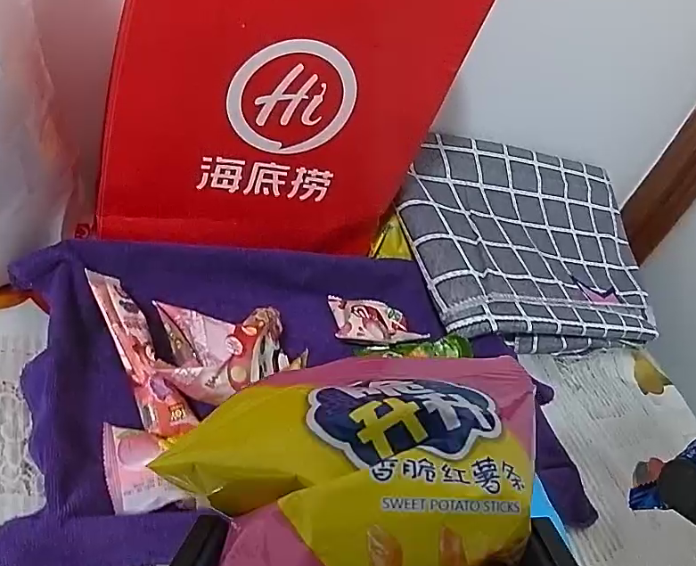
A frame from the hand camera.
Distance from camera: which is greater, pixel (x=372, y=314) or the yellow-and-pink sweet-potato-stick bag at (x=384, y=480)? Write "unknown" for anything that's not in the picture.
Pixel (x=372, y=314) is the more distant one.
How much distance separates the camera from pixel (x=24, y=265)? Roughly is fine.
The camera is 312 millimetres from pixel (x=24, y=265).
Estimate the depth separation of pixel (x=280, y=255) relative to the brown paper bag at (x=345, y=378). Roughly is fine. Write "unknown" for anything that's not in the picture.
unknown
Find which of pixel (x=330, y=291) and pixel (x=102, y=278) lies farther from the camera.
I'd go with pixel (x=330, y=291).
